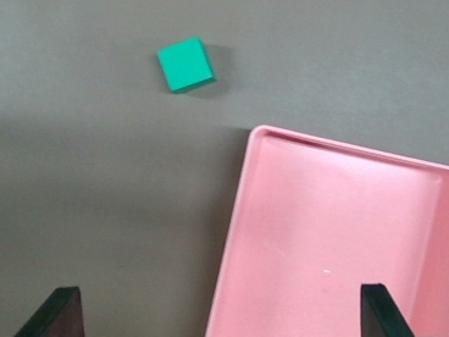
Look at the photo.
how much left or right till im lined up with the pink tray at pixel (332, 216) Right by 0.110 meters.
Would the gripper still be short of the green cube after advancing 0.6 meters in the direction it points? No.
What is the remaining forward travel for the fingers to reach the pink tray? About 0.392 meters.
From the hand camera, give the green cube's vertical offset from the gripper centerline. Up by 0.084 meters.
Tell me whether the green cube is left or right of the end effector. Left.
